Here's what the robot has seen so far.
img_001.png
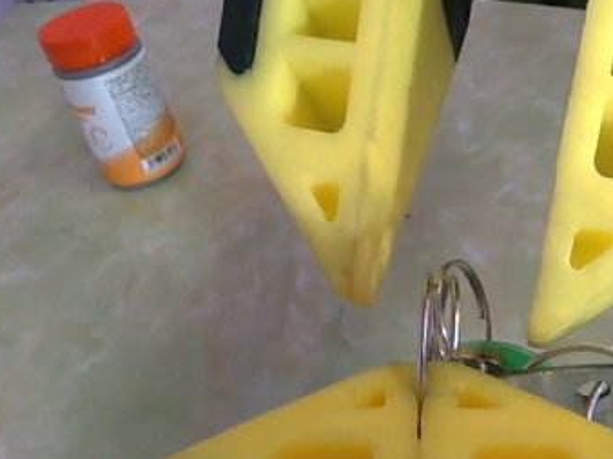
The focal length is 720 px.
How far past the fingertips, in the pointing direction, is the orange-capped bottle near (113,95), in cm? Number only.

30.2

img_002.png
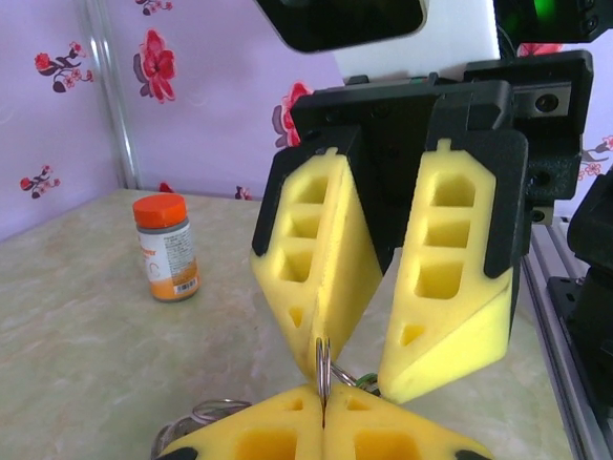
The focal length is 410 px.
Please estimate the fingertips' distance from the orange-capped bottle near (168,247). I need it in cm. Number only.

36.3

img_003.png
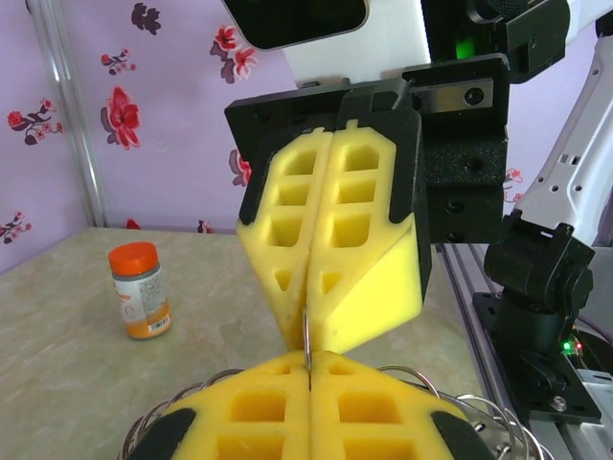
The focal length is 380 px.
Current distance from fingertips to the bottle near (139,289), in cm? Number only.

38.1

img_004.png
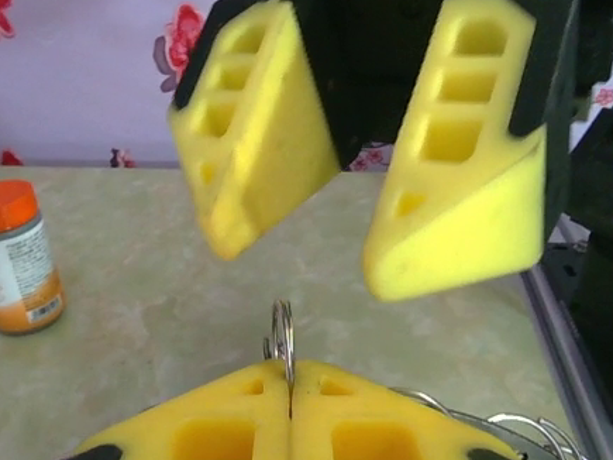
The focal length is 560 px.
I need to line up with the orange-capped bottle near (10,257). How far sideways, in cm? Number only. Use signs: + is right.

-20.1

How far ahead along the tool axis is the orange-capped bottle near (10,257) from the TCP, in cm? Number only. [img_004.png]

24.3

